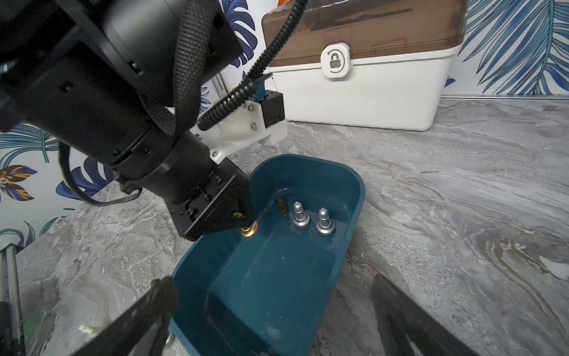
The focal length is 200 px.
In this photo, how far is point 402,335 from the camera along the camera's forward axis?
82mm

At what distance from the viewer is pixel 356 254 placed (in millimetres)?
251

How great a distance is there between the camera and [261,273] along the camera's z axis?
262mm

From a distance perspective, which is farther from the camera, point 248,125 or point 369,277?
point 369,277

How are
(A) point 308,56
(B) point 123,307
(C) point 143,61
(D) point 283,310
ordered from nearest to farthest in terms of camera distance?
1. (C) point 143,61
2. (D) point 283,310
3. (B) point 123,307
4. (A) point 308,56

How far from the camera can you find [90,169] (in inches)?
22.99

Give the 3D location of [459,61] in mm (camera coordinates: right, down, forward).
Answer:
(376, -214, 406)

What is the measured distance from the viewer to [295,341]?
0.20m

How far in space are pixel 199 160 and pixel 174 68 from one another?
3.02 inches

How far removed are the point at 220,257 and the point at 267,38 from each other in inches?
15.72

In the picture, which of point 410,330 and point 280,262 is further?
point 280,262

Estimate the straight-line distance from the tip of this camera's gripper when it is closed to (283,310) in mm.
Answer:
162

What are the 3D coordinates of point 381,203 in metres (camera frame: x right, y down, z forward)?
(0.155, 0.040, 0.291)

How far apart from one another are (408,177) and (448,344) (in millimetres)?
293

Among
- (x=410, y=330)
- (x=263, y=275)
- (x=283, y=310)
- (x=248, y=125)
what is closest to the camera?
(x=410, y=330)

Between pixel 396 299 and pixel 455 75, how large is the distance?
53.3 cm

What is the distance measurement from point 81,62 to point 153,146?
5.5 centimetres

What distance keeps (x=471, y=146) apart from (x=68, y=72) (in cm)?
47.0

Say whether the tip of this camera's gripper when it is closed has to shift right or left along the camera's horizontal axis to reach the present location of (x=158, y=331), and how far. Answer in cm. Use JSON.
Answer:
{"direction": "left", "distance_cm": 4.8}

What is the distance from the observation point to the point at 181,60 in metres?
0.10

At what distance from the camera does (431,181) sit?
0.960ft

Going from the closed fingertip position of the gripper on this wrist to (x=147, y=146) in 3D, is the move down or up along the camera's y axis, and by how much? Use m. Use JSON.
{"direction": "up", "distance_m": 0.068}

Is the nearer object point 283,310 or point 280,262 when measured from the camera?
point 283,310

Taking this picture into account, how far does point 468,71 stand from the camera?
406 mm

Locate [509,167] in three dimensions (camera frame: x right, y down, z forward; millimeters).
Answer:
(322, -8, 273)

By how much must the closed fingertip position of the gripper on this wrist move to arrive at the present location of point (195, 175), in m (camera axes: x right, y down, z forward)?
(-0.069, -0.050, 0.074)

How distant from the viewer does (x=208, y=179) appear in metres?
0.18
